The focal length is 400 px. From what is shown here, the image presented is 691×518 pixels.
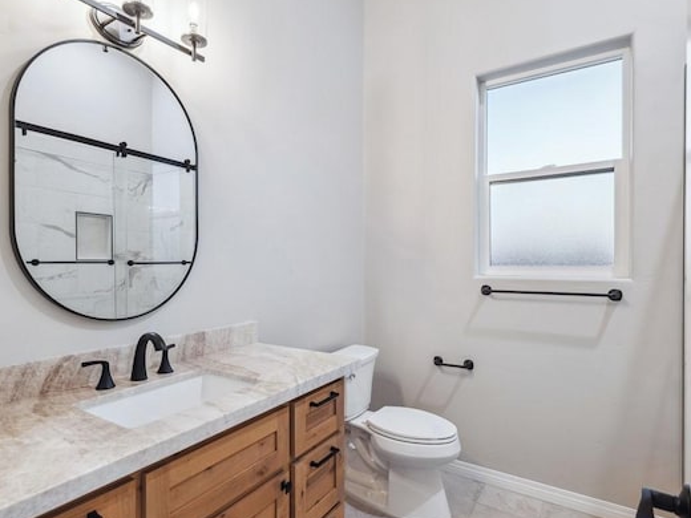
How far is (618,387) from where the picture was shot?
6.43 feet

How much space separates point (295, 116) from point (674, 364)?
2.14 m

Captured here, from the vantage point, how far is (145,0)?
1.33 metres

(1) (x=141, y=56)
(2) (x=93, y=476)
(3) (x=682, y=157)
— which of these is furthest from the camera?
(3) (x=682, y=157)

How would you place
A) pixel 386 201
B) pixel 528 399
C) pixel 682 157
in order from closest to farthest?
1. pixel 682 157
2. pixel 528 399
3. pixel 386 201

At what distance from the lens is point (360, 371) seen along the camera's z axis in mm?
2147

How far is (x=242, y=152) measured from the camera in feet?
5.84

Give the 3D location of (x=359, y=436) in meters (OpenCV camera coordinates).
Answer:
(0.07, 0.94, 2.12)

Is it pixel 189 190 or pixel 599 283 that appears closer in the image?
pixel 189 190

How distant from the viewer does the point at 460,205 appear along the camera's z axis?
2347mm

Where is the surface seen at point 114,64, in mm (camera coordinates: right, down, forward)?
(-746, -628, 1278)

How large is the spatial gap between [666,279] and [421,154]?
1.36 meters

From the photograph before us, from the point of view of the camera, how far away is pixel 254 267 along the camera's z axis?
183cm

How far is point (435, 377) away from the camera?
95.4 inches

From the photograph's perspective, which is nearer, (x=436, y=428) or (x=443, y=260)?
(x=436, y=428)

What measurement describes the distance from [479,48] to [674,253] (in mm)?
1439

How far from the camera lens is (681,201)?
6.03 feet

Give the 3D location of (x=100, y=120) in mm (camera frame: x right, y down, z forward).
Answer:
(-777, -439, 1248)

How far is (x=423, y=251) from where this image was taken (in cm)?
247

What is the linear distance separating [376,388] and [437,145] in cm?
157

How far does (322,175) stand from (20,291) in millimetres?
1562

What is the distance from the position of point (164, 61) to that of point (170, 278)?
2.56 feet

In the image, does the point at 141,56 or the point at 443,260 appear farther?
the point at 443,260
